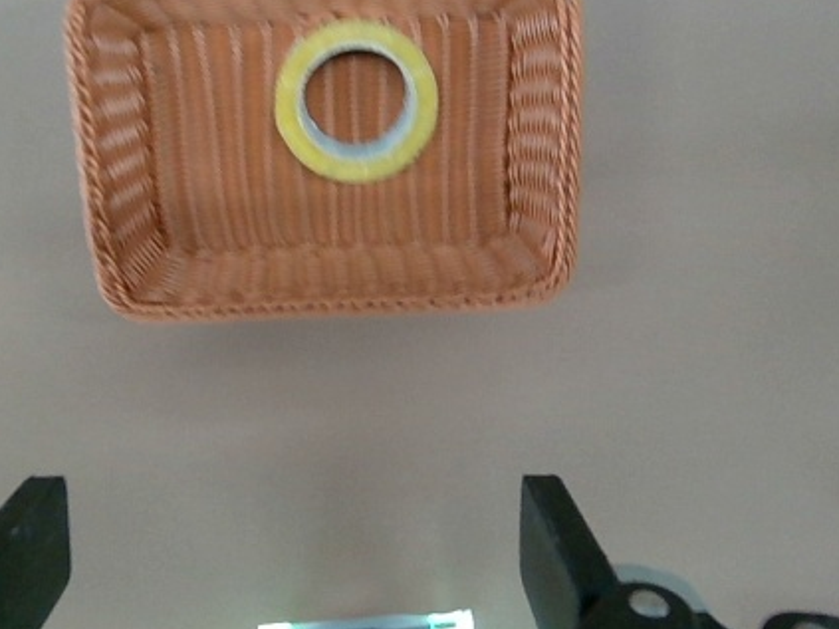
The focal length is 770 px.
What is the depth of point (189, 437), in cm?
64.4
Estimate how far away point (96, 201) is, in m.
0.527
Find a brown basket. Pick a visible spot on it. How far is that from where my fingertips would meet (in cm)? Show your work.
Where the fingertips would meet: pixel (297, 493), depth ~ 16.4 cm
Brown basket: pixel (213, 225), depth ~ 59.6 cm
Ahead = object depth - fingertip depth = 59.6 - 16.4 = 43.2 cm
Right of the fingertips ~ -9.2 cm
Down from the fingertips ~ -4.5 cm
Total distance = sqrt(ahead**2 + right**2 + down**2) = sqrt(43.2**2 + (-9.2)**2 + (-4.5)**2) = 44.4 cm
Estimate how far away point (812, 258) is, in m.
0.625
